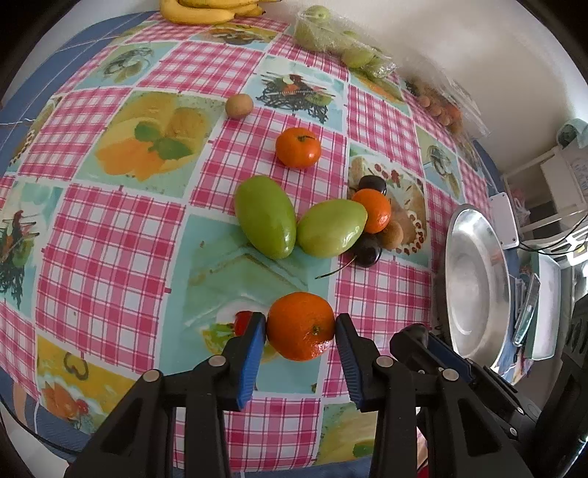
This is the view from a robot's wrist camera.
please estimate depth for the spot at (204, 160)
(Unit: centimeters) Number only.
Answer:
15.9
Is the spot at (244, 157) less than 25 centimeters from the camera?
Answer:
Yes.
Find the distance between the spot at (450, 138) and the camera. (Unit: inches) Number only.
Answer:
13.0
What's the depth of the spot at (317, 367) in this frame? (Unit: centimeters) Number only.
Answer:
15.6
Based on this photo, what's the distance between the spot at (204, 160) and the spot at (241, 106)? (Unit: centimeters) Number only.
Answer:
6.0
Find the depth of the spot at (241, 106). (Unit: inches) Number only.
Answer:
6.4
